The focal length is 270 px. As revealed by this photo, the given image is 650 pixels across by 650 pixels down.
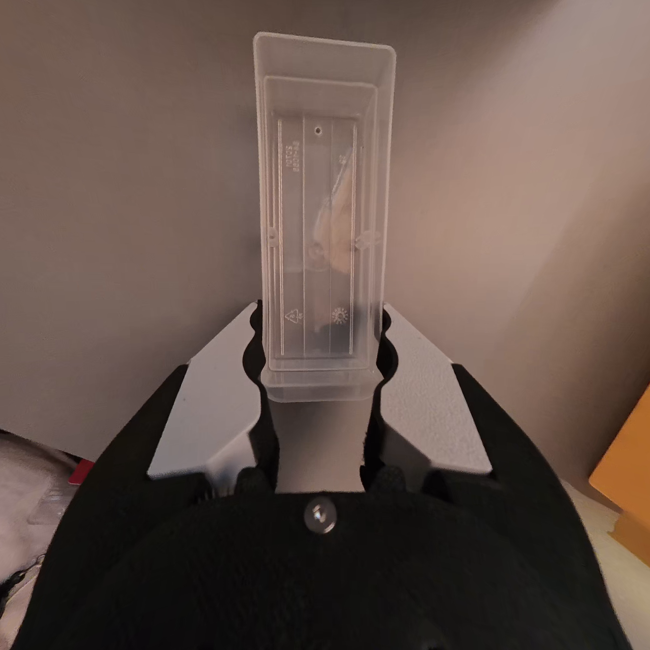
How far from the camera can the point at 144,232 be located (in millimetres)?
145

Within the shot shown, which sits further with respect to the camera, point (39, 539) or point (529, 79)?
point (39, 539)

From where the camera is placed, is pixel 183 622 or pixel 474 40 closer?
pixel 183 622

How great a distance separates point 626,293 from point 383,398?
8.08 inches

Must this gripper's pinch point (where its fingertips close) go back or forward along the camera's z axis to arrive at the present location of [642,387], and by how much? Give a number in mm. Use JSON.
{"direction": "forward", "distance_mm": 31}

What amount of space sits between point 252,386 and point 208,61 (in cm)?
16.5

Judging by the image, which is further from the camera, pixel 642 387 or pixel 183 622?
pixel 642 387

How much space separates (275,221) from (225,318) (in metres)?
0.060

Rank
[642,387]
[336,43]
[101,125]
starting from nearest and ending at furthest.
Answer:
[336,43], [101,125], [642,387]

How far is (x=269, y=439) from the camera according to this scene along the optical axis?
0.080 metres

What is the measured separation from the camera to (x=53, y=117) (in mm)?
134

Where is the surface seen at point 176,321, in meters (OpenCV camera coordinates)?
(-0.083, -0.002, 0.153)

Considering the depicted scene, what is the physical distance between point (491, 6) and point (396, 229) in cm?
12.6

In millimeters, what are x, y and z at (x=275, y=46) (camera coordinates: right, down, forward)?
(-20, -115, 112)

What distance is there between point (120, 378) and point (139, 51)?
0.551ft

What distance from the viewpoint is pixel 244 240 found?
150 millimetres

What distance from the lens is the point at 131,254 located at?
0.479 ft

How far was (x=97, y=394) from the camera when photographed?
0.153m

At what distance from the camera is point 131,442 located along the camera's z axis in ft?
0.219

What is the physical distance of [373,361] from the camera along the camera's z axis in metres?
0.149

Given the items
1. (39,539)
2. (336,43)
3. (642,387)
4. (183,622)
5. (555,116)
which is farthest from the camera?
(39,539)

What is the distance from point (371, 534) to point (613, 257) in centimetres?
22.6

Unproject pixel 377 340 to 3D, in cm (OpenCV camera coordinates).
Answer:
(2.5, 0.8, 13.3)

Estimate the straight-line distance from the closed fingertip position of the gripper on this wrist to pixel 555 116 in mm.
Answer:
172

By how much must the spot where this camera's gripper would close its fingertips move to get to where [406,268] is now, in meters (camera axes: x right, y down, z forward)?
(0.050, -0.020, 0.007)

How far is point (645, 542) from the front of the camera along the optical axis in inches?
5.85

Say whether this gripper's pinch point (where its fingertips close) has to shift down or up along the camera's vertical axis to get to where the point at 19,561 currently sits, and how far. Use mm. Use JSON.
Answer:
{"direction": "down", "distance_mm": 184}
